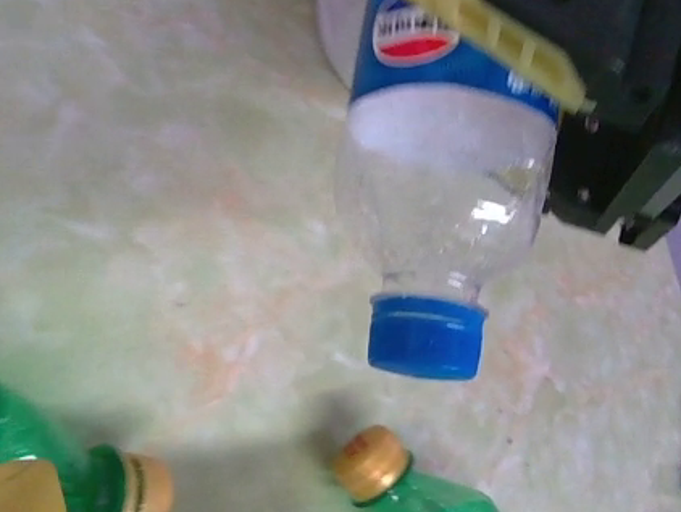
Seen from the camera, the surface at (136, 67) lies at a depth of 10.4 inches.
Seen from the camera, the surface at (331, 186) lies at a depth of 12.7 inches.
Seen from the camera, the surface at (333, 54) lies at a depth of 13.3 inches.
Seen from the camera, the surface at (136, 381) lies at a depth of 9.1 inches.
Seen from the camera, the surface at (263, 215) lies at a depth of 11.4 inches.
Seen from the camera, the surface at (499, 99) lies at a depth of 6.4 inches.
